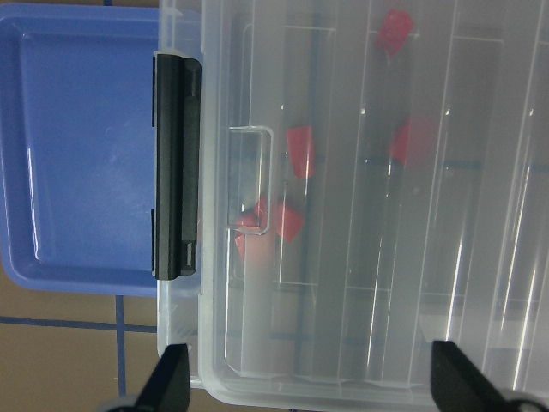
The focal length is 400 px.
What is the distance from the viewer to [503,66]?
266 mm

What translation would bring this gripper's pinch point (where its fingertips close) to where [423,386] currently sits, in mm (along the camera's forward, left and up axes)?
(150, -102, -82)

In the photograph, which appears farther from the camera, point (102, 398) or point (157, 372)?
point (102, 398)

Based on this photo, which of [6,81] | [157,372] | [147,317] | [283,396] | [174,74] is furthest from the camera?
[147,317]

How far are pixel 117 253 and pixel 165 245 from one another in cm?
21.9

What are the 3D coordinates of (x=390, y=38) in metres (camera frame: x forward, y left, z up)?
(0.269, -0.077, 0.115)

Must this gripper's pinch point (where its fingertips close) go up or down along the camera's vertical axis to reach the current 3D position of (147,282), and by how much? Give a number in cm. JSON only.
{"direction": "down", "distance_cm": 3.6}

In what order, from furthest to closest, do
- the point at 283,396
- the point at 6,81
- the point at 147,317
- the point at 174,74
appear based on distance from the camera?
the point at 147,317 > the point at 6,81 > the point at 283,396 > the point at 174,74

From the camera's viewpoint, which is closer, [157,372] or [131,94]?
[157,372]

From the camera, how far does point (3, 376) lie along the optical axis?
0.551 m

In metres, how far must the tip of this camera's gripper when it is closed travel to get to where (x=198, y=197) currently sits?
0.183

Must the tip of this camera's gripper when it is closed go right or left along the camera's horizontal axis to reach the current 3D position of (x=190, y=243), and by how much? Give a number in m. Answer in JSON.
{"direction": "left", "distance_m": 0.083}

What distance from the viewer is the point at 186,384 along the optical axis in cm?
14.2

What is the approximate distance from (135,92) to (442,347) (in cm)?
43.2

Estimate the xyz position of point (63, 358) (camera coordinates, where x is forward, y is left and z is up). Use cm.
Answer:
(54.1, 29.0, -20.5)

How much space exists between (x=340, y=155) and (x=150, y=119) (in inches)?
10.75

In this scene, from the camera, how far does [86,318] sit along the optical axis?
1.725 feet

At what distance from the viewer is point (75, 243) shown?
50.2 cm

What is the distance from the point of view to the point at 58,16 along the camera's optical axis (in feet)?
1.400

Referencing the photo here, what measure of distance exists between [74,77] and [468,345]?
0.486m

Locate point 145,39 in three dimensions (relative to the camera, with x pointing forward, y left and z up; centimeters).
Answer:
(44.8, 14.8, 18.9)

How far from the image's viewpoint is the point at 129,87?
0.461 meters

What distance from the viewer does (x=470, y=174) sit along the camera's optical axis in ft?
0.919

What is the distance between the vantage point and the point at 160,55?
28.9 centimetres

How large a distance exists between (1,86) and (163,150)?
280 mm

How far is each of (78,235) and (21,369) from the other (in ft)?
0.727

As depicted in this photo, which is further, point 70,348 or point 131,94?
point 70,348
